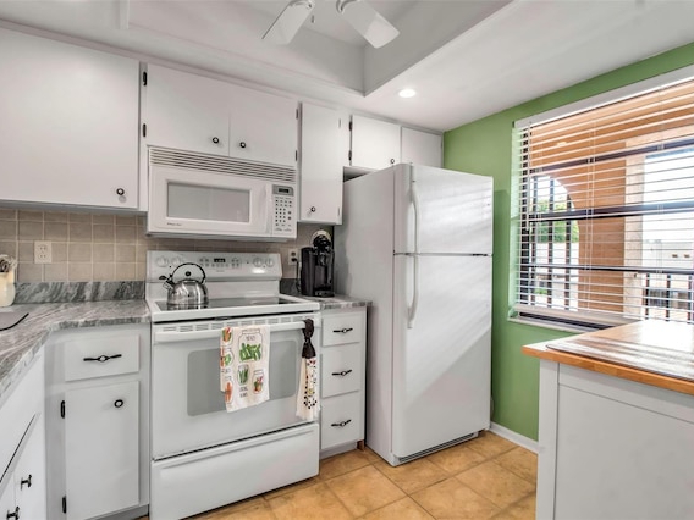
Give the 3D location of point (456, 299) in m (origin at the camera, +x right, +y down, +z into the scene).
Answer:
(0.68, 0.25, 2.30)

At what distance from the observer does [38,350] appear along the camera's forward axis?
4.04 ft

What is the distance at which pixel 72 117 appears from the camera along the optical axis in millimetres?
1749

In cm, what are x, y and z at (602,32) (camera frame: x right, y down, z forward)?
(116, -104, 169)

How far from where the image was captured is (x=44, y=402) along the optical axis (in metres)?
1.43

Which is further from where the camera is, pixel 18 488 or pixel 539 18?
pixel 539 18

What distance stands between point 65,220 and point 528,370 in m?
2.90

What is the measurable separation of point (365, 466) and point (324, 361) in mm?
658

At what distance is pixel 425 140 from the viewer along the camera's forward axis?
9.62ft

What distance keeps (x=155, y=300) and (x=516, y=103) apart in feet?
8.41

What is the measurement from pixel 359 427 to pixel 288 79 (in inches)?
84.0

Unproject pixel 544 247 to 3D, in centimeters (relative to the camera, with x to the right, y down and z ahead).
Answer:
(129, -8, 244)

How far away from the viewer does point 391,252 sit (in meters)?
2.16

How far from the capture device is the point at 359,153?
2.58m

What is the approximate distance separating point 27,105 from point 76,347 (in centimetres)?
111

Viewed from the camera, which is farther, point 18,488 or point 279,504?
point 279,504

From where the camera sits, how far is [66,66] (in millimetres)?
1732

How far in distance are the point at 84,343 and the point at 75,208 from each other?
0.75 m

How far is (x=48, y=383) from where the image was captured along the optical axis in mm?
1469

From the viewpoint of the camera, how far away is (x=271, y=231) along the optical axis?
2.22 metres

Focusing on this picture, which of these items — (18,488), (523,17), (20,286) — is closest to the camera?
(18,488)

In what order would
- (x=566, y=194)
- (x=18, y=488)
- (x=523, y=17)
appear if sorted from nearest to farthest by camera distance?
1. (x=18, y=488)
2. (x=523, y=17)
3. (x=566, y=194)

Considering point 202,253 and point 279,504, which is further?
point 202,253
